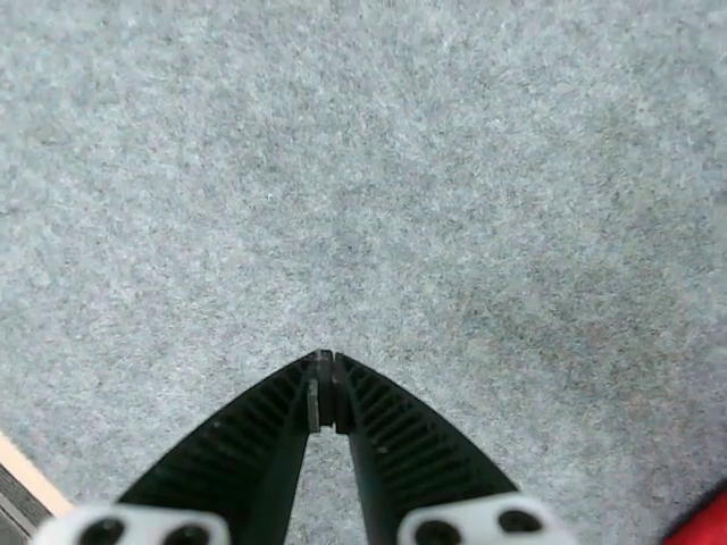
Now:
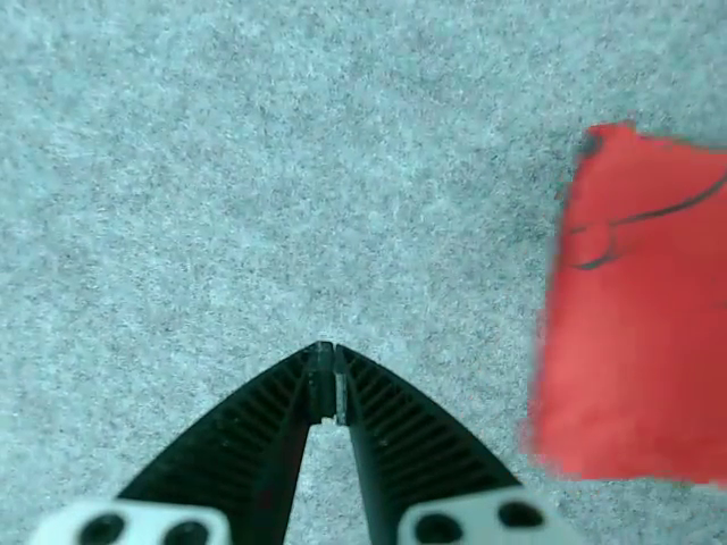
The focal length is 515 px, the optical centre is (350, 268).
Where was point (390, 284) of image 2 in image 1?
[646, 404]
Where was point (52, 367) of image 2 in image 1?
[270, 346]
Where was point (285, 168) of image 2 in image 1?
[608, 257]
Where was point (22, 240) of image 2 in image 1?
[310, 213]
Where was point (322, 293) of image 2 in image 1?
[577, 386]
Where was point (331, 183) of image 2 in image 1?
[643, 289]
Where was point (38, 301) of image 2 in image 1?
[293, 278]
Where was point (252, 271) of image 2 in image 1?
[521, 338]
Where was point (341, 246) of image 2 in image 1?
[619, 351]
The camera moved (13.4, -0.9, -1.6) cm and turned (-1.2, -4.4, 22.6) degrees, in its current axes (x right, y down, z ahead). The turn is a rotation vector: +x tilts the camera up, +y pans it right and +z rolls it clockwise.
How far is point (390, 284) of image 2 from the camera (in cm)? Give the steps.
Same point in image 1: (646, 404)
Lens distortion: small
Without the rotation = (646, 404) rotated by (1.2, 4.4, -22.6) degrees = (729, 262)
Shift in x = 729 − 390 = 339 px
Pixels from centre = 729 − 350 = 379 px
Depth = (focal length × move right − pixels from centre × move ahead) ÷ shift = (515 × 13.4 − 379 × (-1.6)) ÷ 339 = (6901 − (-606.4)) ÷ 339 = 7507.4 ÷ 339 = 22.1 cm
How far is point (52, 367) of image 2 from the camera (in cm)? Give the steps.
Same point in image 1: (270, 346)
Lens distortion: small
Without the rotation = (270, 346) rotated by (1.2, 4.4, -22.6) degrees = (343, 352)
Shift in x = 343 − 52 = 291 px
Pixels from centre = 343 − 350 = -7 px
Depth = (focal length × move right − pixels from centre × move ahead) ÷ shift = (515 × 13.4 − (-7) × (-1.6)) ÷ 291 = (6901 − 11.2) ÷ 291 = 6889.8 ÷ 291 = 23.7 cm
